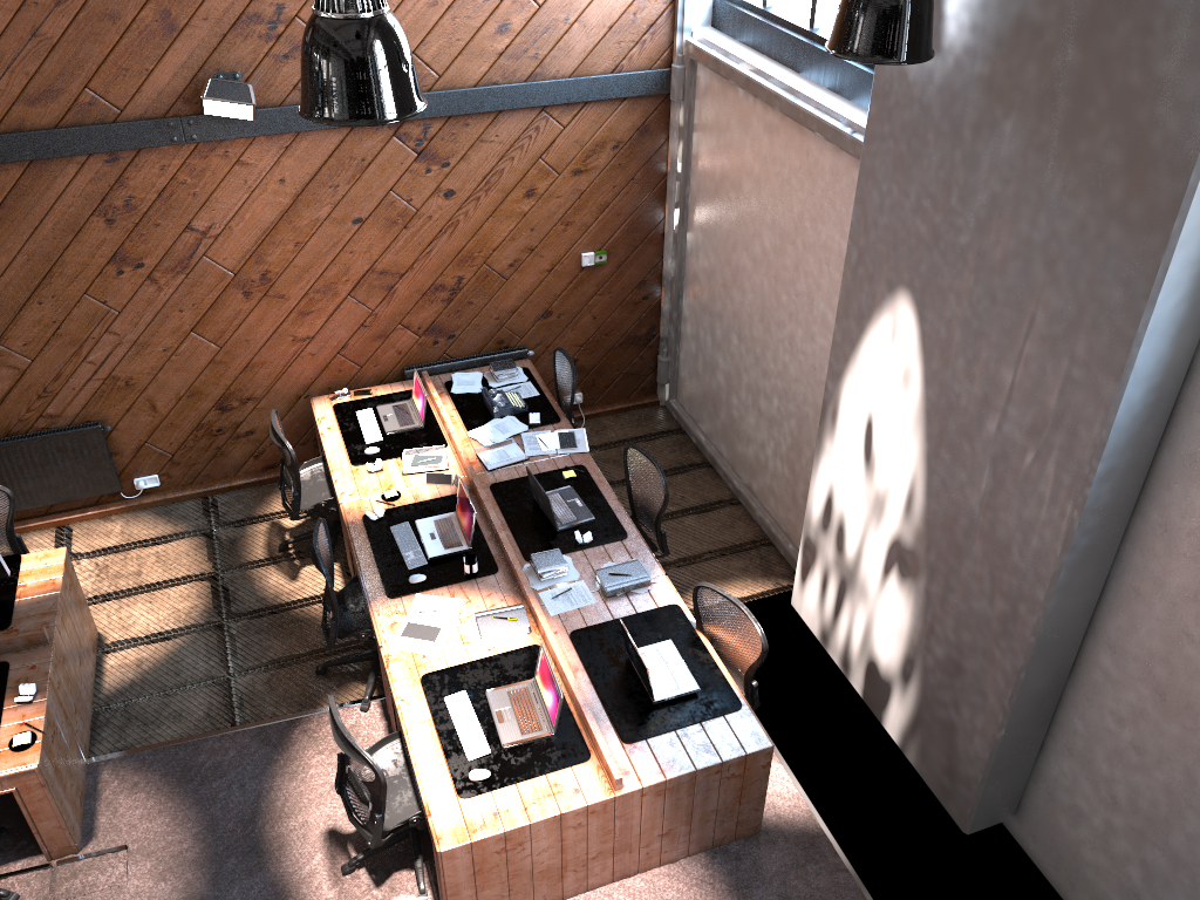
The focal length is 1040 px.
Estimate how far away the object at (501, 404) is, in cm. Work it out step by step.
Edge pixels: (485, 405), (527, 405)
Real size ≈ 31.6 cm
Size in pixels = 527 − 485 = 42 px
Depth = focal length × real size ÷ size in pixels = 1040 × 31.6 ÷ 42 = 782.5 cm
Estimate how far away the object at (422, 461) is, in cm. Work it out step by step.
Edge pixels: (401, 462), (448, 457)
Real size ≈ 32.3 cm
Size in pixels = √((448 − 401)² + (462 − 457)²) = 47 px
Depth = focal length × real size ÷ size in pixels = 1040 × 32.3 ÷ 47 = 714.7 cm
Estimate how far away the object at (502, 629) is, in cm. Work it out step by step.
Edge pixels: (476, 623), (529, 623)
Real size ≈ 30.3 cm
Size in pixels = 529 − 476 = 53 px
Depth = focal length × real size ÷ size in pixels = 1040 × 30.3 ÷ 53 = 594.6 cm
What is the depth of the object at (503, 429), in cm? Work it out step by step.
Edge pixels: (478, 441), (520, 421)
Real size ≈ 33.5 cm
Size in pixels = √((520 − 478)² + (441 − 421)²) = 47 px
Depth = focal length × real size ÷ size in pixels = 1040 × 33.5 ÷ 47 = 741.3 cm
